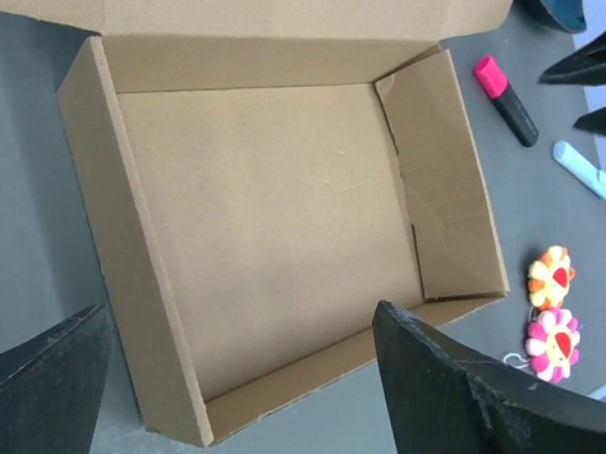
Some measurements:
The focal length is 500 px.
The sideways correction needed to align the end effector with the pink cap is 23 centimetres right.
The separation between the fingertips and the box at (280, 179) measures 20 centimetres.
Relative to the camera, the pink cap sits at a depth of 47 centimetres.
